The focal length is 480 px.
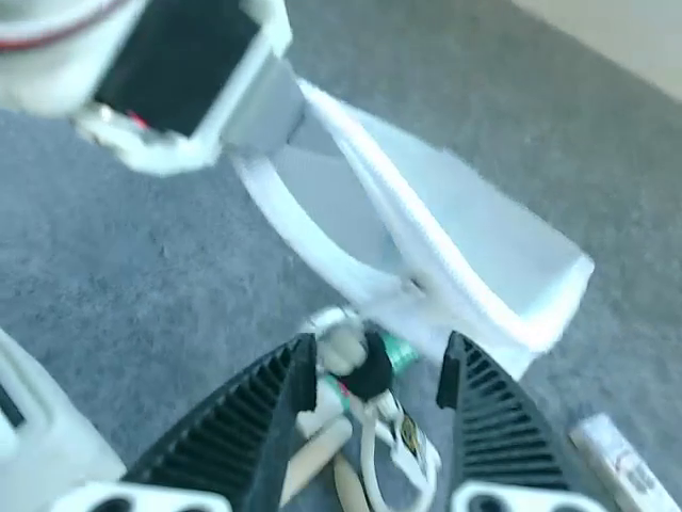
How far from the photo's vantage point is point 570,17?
46.8cm

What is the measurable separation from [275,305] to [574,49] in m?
0.396

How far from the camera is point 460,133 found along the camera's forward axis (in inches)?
14.74

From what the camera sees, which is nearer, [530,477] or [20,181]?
[530,477]

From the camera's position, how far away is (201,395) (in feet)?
0.761

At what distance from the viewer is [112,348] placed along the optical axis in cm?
24.6

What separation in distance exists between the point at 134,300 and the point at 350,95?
0.785 ft

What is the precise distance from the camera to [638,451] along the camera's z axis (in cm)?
22.5

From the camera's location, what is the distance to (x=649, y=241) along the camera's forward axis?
0.310 metres

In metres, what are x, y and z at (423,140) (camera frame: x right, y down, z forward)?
(0.054, -0.089, 0.367)

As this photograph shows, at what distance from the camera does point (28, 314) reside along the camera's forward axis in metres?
0.256

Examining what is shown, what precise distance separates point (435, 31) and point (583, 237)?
0.910 ft

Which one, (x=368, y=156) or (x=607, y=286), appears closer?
(x=368, y=156)

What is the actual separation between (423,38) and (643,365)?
35.3cm

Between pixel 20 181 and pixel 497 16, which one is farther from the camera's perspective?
pixel 497 16

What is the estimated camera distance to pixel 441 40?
0.468 m

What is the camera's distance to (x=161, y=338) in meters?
0.250

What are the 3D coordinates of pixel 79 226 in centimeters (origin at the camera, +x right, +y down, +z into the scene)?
(-16.8, -1.8, 29.6)

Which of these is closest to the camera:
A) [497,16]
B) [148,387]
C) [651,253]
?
[148,387]

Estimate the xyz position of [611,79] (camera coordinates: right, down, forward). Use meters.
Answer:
(0.233, -0.160, 0.435)

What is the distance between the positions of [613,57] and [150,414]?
0.481m

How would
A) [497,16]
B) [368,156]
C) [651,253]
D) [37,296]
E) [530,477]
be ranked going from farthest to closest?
[497,16] > [651,253] > [37,296] > [368,156] > [530,477]

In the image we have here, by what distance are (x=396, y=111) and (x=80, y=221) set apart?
0.243m
